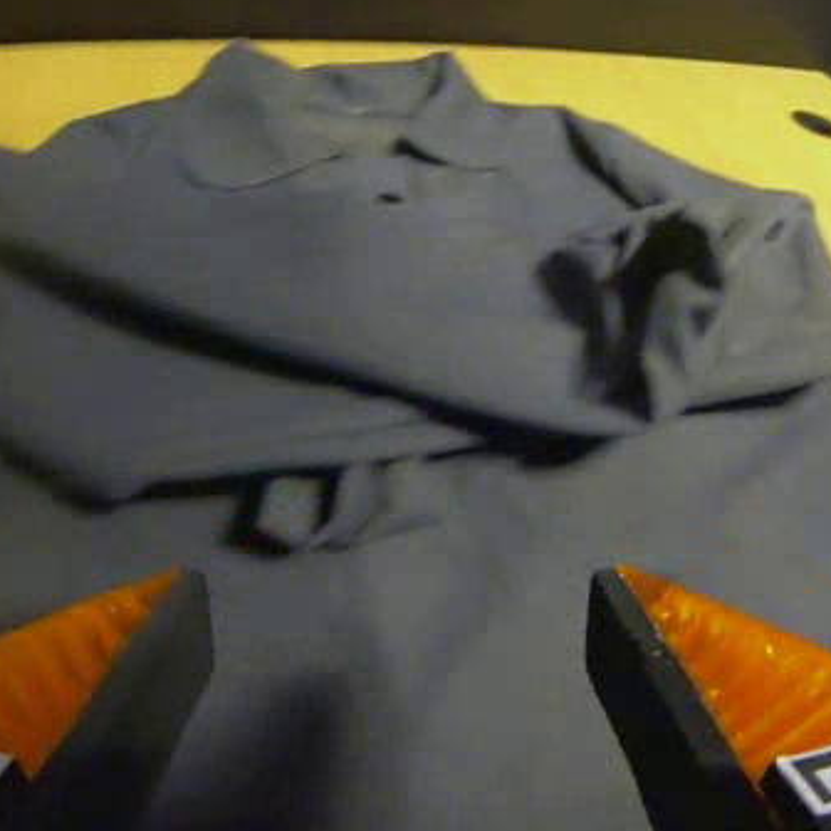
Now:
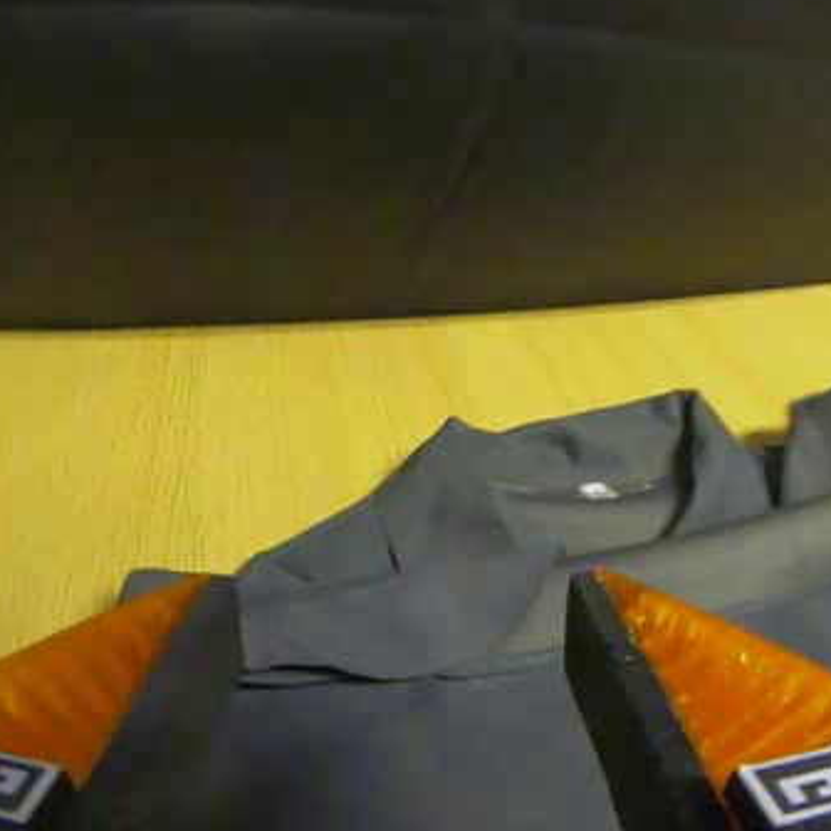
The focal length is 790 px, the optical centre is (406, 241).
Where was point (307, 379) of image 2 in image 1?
[123, 81]
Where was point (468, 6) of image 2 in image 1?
out of view
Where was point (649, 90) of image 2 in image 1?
out of view
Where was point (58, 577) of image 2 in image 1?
out of view
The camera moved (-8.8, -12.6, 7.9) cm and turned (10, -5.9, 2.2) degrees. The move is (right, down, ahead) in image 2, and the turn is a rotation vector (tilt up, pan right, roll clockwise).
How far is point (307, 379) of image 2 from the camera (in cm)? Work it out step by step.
Same point in image 1: (123, 81)
Lens distortion: too large to triangulate
Estimated depth ≈ 48.8 cm
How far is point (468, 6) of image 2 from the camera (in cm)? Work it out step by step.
Same point in image 1: out of view, so can't triangulate
Estimated depth ≈ 38.7 cm
